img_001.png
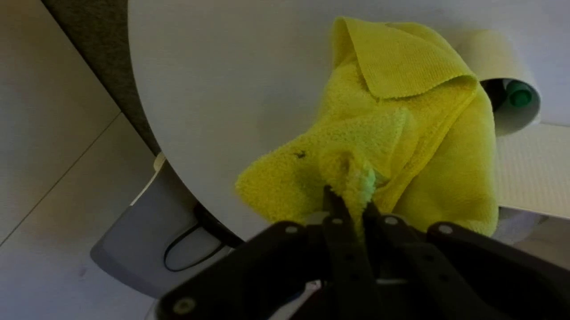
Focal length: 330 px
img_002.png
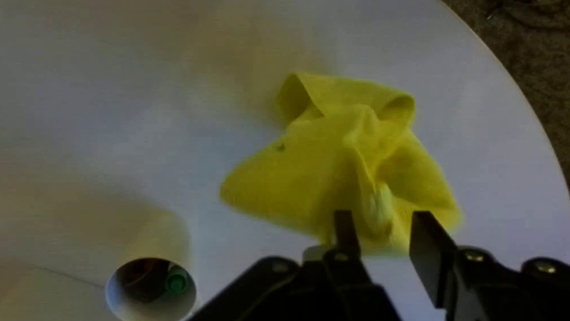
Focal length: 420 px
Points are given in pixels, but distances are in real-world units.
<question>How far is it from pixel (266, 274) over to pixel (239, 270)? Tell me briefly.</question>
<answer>Straight line: 40.9 cm.</answer>
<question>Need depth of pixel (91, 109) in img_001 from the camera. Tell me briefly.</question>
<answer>Roughly 178.3 cm from the viewpoint.</answer>
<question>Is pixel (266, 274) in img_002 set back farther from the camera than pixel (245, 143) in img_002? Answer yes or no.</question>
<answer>no</answer>
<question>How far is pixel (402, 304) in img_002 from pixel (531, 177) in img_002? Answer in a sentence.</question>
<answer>I'd say 23.7 cm.</answer>
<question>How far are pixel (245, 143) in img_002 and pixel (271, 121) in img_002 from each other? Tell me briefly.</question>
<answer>Roughly 3.8 cm.</answer>
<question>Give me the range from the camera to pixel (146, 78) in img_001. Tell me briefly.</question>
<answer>Close to 62.1 cm.</answer>
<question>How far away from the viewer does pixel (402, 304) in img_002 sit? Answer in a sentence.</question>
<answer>That's 55.7 cm.</answer>
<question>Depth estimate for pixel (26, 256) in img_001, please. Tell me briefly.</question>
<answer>Maybe 149.3 cm.</answer>
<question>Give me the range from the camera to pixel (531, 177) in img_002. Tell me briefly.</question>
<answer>Looks like 51.4 cm.</answer>
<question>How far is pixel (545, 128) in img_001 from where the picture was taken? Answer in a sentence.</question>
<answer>I'd say 43.4 cm.</answer>
